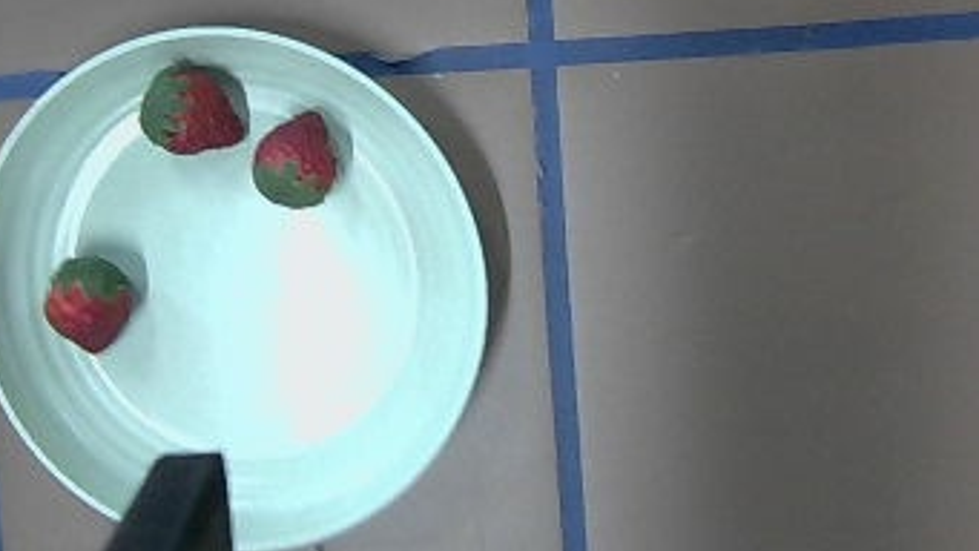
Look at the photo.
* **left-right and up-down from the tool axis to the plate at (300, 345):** left: 11 centimeters / down: 11 centimeters
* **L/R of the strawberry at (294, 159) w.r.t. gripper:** left
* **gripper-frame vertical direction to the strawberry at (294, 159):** down
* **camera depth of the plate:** 52 centimeters
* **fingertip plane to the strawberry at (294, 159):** 33 centimeters
